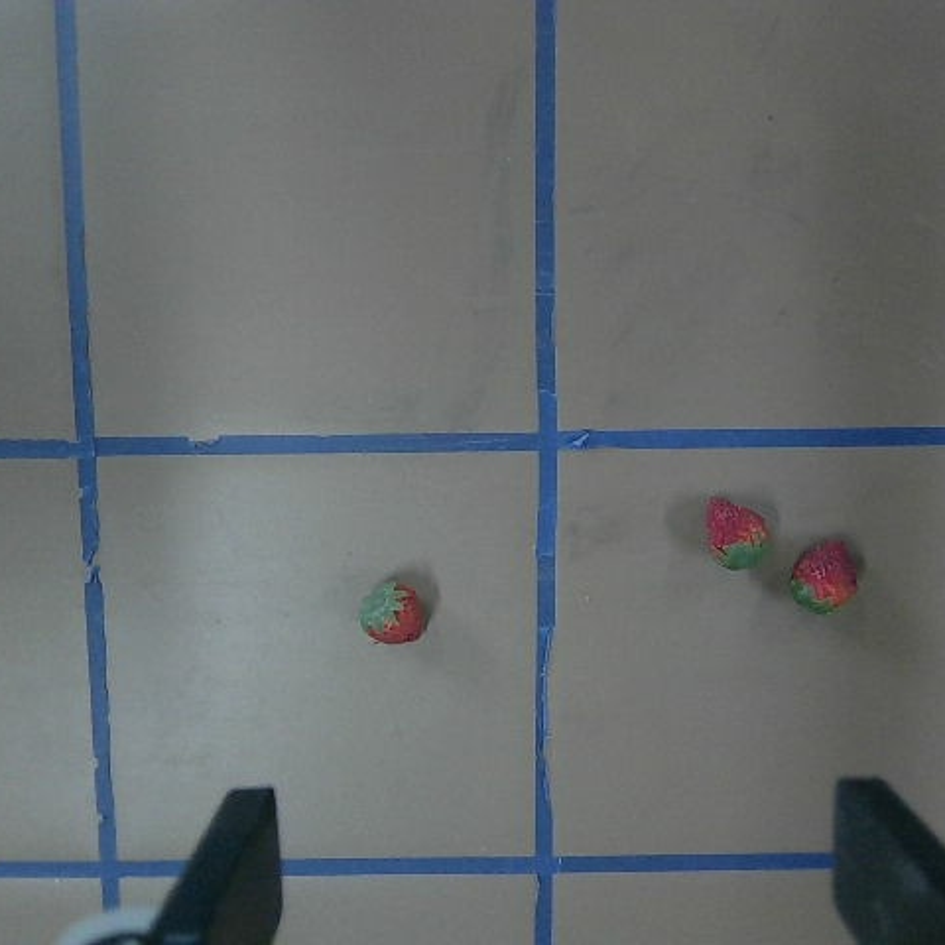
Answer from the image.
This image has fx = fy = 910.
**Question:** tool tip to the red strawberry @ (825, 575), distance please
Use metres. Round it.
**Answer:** 0.34 m

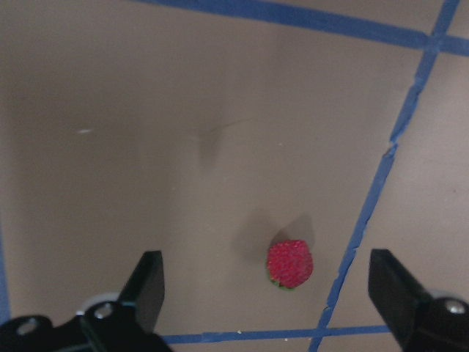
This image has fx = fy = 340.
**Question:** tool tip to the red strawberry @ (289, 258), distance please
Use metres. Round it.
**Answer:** 0.07 m

